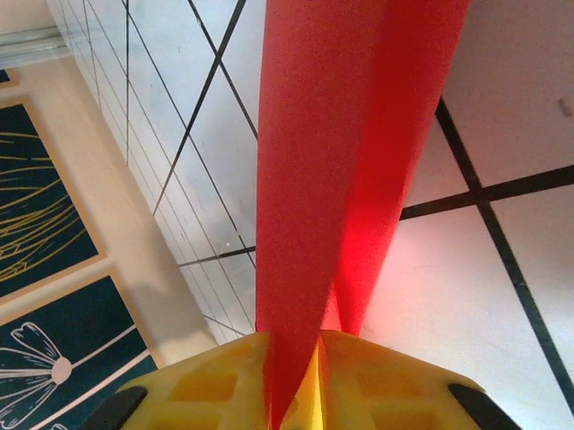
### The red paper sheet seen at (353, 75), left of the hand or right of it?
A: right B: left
A

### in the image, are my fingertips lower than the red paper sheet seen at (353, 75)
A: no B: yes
B

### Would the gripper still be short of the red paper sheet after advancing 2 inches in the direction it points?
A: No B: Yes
A

